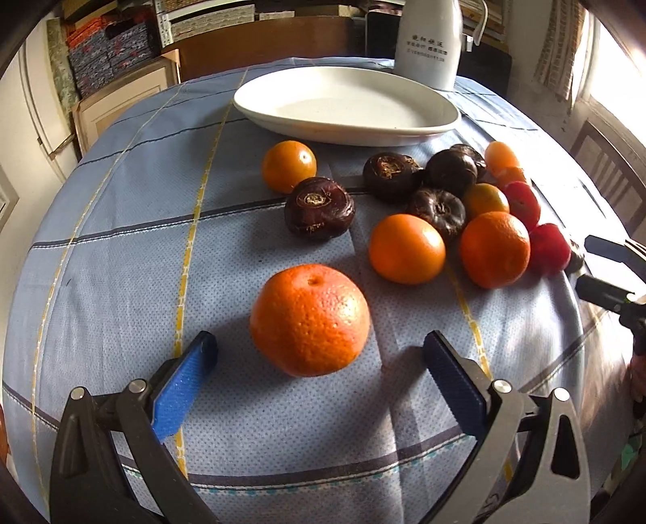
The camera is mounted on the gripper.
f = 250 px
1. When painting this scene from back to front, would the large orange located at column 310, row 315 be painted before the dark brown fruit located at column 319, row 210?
no
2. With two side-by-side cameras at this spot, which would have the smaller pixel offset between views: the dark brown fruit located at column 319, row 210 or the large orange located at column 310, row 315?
the dark brown fruit
